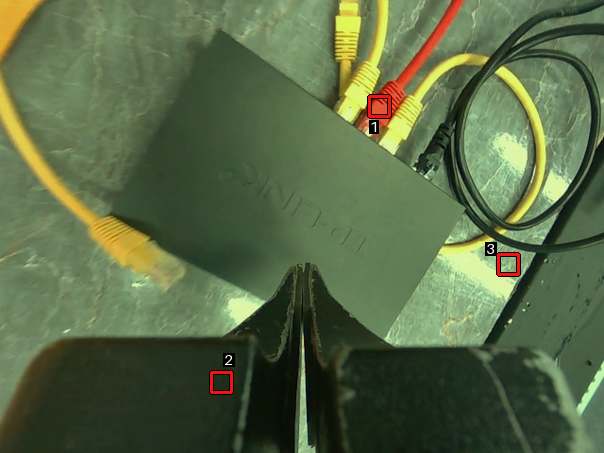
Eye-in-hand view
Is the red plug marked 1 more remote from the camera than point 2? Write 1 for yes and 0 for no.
1

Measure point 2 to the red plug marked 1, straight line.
~19 cm.

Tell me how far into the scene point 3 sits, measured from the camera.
~27 cm.

